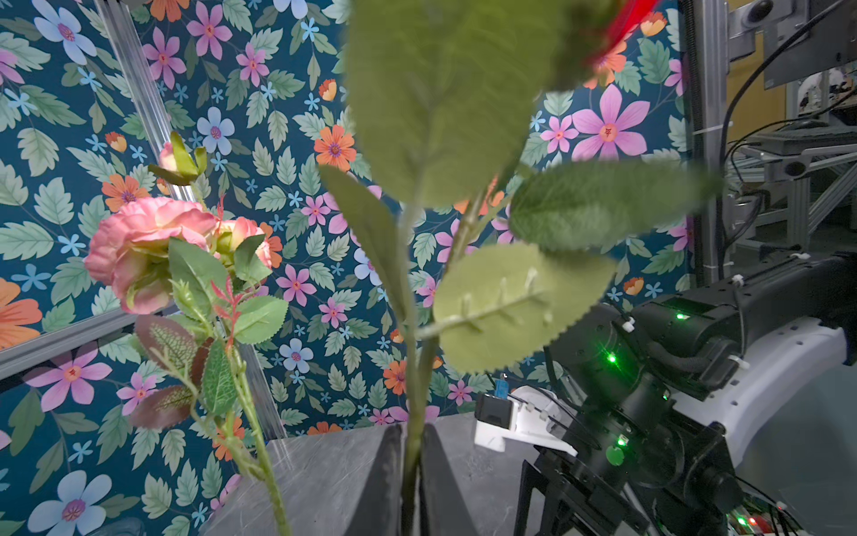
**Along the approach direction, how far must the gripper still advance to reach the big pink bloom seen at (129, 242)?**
About 10.7 cm.

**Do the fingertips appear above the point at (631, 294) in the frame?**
No.

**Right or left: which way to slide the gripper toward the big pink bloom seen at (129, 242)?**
Easy: left.

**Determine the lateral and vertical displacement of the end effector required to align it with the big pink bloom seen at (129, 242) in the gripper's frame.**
It's 16.5 cm to the left and 2.3 cm up.

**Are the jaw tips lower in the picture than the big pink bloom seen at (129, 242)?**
Yes.

